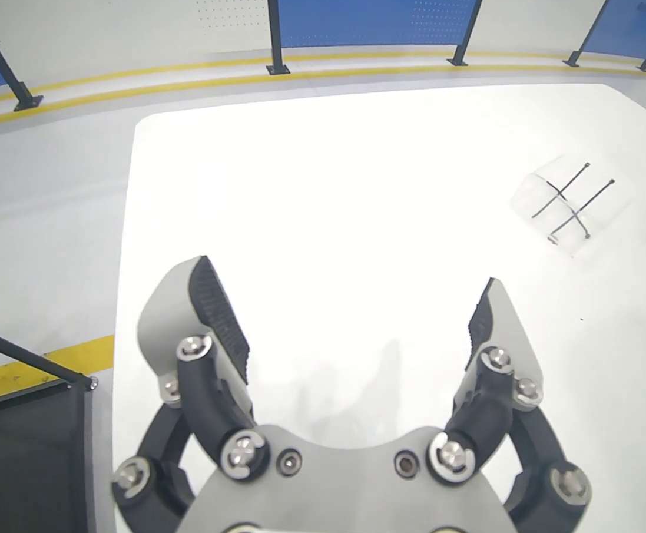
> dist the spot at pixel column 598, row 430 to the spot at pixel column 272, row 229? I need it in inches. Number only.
12.0
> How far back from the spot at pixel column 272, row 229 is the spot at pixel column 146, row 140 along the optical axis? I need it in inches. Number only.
3.3
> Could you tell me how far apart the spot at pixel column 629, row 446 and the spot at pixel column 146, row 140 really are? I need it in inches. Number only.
22.0
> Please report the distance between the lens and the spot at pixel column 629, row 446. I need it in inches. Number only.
6.5
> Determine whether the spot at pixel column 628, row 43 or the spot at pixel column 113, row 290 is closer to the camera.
spot at pixel column 113, row 290
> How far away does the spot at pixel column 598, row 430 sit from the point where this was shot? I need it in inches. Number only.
6.8
